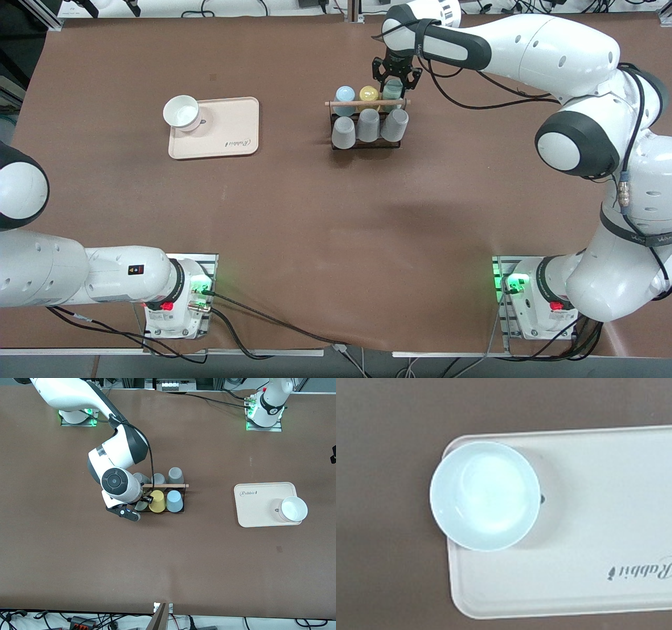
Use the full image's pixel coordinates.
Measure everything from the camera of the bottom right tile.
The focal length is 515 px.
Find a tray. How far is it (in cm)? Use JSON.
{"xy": [645, 497], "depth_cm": 60.8}
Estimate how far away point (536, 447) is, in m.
0.599
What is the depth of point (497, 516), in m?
0.594
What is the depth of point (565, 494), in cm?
60.7
